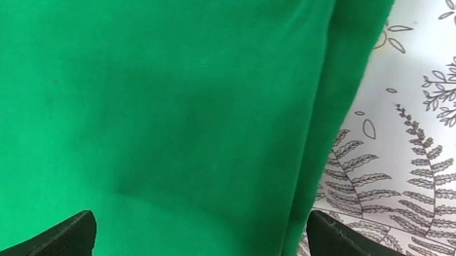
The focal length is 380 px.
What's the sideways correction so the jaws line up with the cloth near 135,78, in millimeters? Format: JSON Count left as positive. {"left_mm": 23}
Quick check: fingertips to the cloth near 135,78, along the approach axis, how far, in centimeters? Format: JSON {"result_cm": 3}
